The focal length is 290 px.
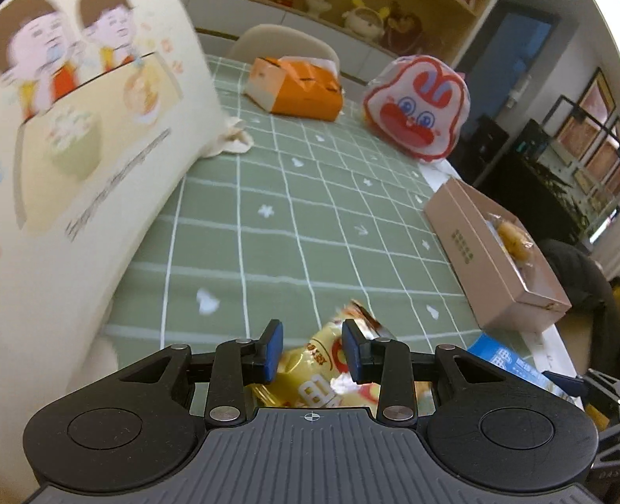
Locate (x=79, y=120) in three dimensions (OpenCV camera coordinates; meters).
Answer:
(-0.113, -0.065, 0.099)

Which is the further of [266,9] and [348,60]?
[348,60]

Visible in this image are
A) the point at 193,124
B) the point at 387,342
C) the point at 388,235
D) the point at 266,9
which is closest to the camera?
the point at 387,342

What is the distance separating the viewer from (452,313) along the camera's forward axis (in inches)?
10.57

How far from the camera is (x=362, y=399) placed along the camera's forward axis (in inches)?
5.01

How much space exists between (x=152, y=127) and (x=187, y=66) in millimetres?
84

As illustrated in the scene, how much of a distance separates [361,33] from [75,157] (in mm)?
1535

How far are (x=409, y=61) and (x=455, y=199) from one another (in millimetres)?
334

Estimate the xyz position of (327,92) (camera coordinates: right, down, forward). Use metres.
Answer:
(0.030, -0.272, 0.449)

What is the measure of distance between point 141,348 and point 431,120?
1.956 feet

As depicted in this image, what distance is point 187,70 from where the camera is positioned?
0.200 meters

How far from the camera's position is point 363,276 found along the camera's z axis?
0.248m

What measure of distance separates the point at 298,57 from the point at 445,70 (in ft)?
0.980

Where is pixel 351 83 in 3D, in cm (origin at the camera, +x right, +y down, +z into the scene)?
(19.6, -80.8, 123.0)

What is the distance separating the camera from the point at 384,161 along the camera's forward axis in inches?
18.61

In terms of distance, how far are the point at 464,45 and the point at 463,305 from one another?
1507 mm

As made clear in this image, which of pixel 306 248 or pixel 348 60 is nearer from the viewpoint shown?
pixel 306 248

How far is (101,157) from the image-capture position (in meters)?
0.120

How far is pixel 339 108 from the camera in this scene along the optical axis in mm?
489

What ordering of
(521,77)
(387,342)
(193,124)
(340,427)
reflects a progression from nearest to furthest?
(340,427)
(387,342)
(193,124)
(521,77)

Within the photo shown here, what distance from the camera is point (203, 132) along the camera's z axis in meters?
0.241

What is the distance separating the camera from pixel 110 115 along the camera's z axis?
12.2 centimetres

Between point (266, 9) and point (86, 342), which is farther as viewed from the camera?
point (266, 9)
